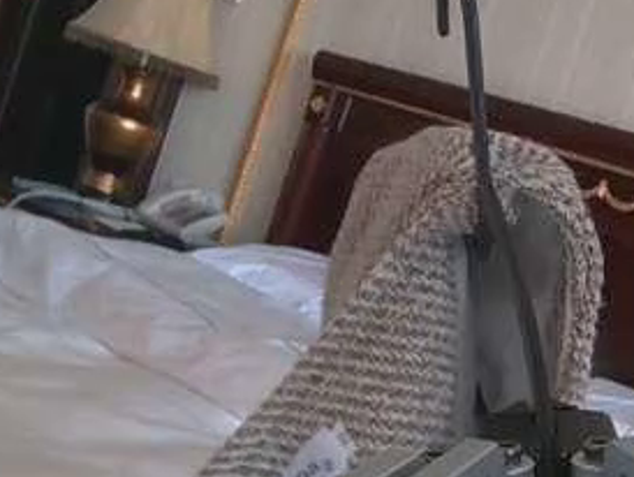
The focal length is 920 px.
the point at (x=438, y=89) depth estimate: 2263mm
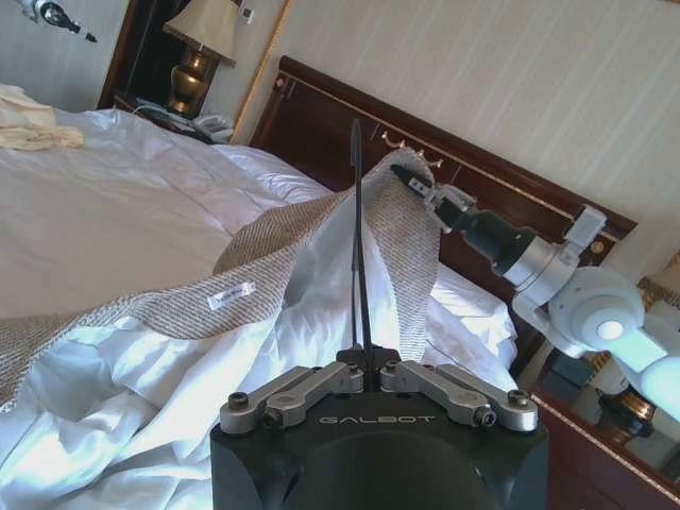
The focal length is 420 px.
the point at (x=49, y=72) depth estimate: 3059mm
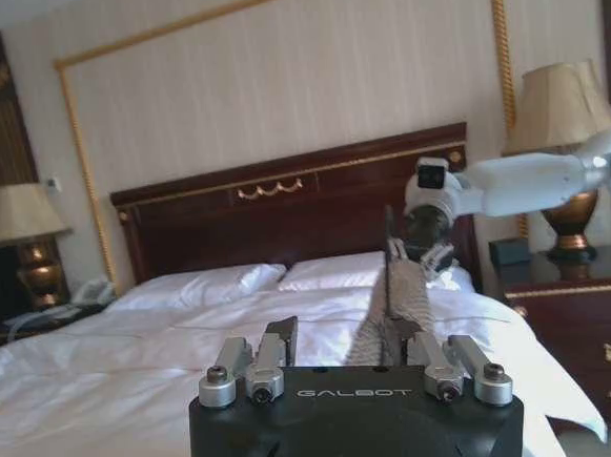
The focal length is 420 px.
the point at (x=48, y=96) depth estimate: 2512mm
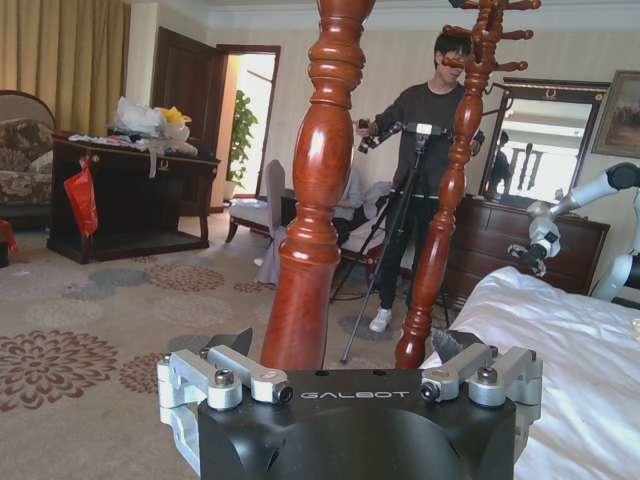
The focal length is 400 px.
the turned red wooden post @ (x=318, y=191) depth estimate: 523mm
